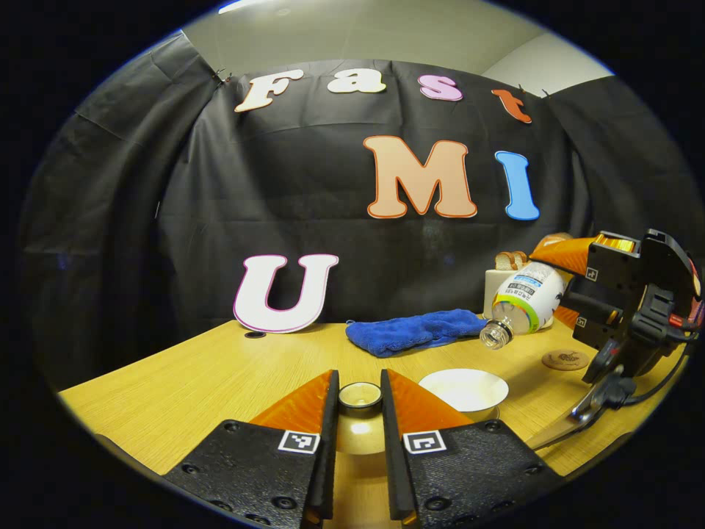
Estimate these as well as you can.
the spot at x=393, y=309 depth estimate - 68 centimetres
the spot at x=329, y=446 depth - 6 centimetres
Distance (the spot at x=330, y=317, the spot at x=274, y=416) - 61 centimetres
farther object (the spot at x=274, y=416 | the spot at x=446, y=278) - the spot at x=446, y=278
further back: the spot at x=476, y=325 or the spot at x=484, y=242 - the spot at x=484, y=242
estimated 3D distance, the spot at x=484, y=242 to the spot at x=446, y=278 - 19 centimetres
depth to the spot at x=330, y=317 - 68 centimetres
